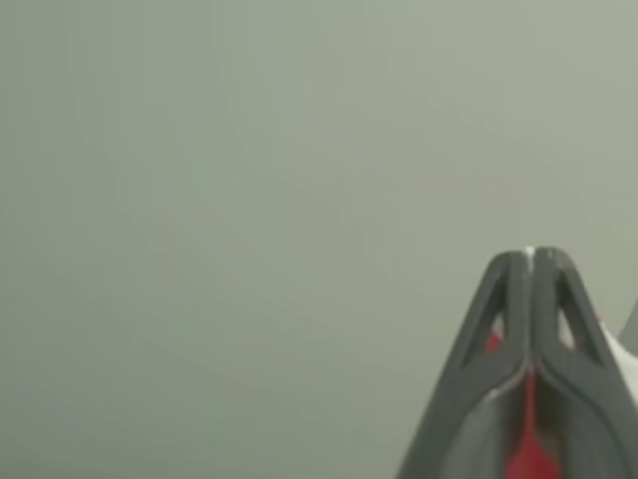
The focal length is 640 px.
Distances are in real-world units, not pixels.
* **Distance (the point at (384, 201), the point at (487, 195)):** 7 centimetres
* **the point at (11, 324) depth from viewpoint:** 51 centimetres
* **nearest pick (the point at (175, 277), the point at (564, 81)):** the point at (564, 81)
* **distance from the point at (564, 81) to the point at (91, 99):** 31 centimetres
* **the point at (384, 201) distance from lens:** 44 centimetres
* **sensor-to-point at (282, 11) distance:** 41 centimetres
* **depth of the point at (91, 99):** 45 centimetres
